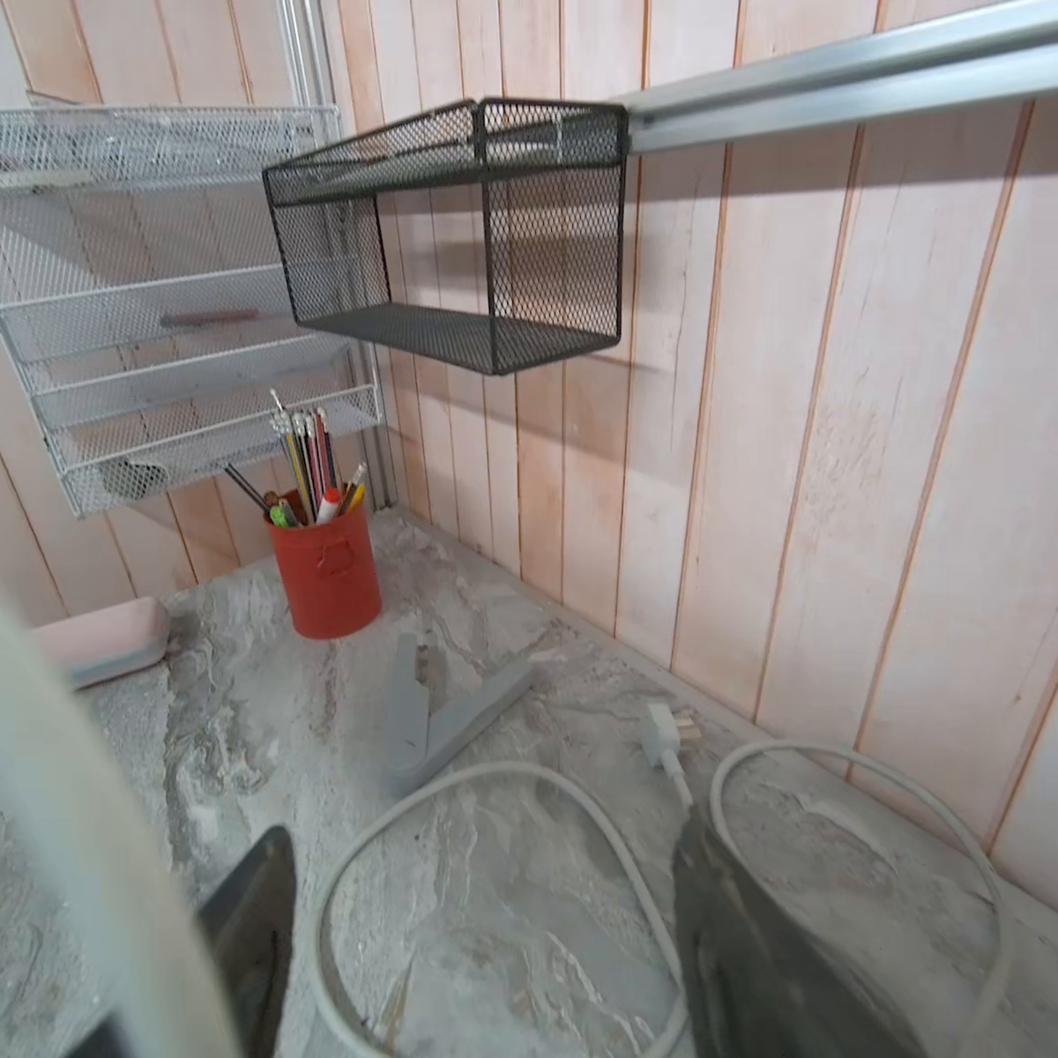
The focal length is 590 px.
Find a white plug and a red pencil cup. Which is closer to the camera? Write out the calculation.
White plug: pixel (667, 729), depth ≈ 40.0 cm
Red pencil cup: pixel (326, 563), depth ≈ 54.0 cm
Comparison: 40.0 < 54.0
Answer: white plug
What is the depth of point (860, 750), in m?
0.403
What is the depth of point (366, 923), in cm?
34.0
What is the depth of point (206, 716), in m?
0.498
